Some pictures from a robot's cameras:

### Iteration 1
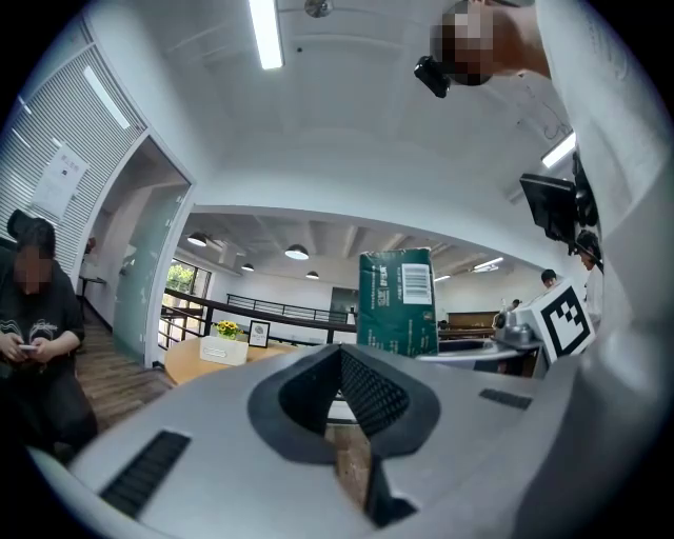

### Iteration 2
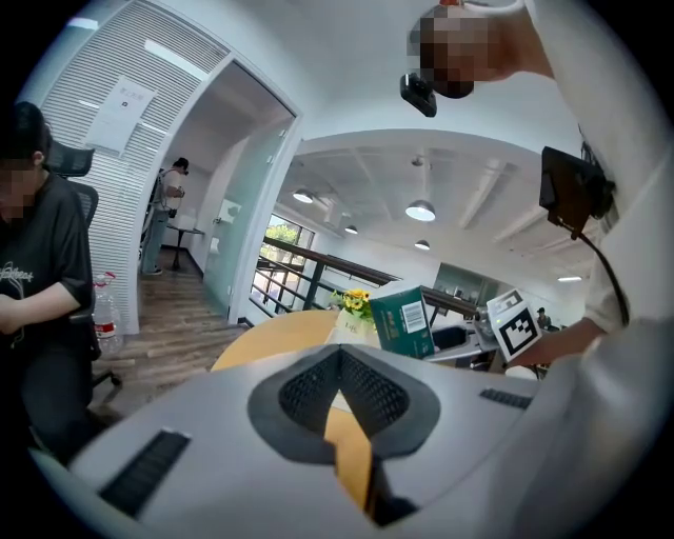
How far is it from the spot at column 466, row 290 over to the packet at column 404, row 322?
6.31 meters
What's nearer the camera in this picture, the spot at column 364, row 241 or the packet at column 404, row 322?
the packet at column 404, row 322
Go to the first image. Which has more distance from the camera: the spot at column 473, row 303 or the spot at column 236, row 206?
the spot at column 473, row 303
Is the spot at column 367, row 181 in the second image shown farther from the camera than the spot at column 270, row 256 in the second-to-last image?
no
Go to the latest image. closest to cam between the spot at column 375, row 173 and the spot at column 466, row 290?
the spot at column 375, row 173
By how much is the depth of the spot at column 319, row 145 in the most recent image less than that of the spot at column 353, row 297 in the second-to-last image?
5.30 meters
